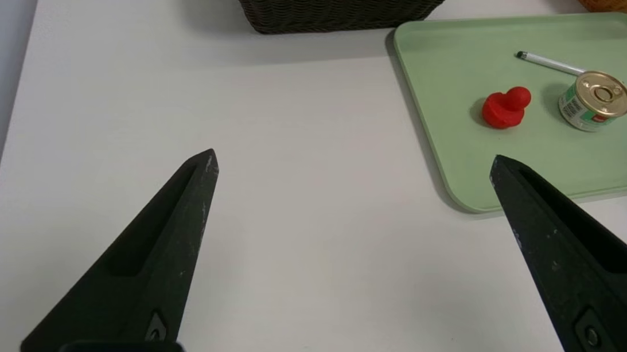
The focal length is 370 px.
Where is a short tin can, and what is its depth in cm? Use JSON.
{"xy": [594, 102], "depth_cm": 40.8}
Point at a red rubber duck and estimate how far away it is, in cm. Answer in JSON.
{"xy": [502, 110], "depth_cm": 40.6}
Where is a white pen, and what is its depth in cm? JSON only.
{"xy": [530, 57], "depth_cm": 47.1}
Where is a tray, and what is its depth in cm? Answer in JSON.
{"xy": [462, 66], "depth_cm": 46.0}
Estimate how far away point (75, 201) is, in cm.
33.8
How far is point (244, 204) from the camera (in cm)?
35.1
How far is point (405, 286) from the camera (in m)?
0.33
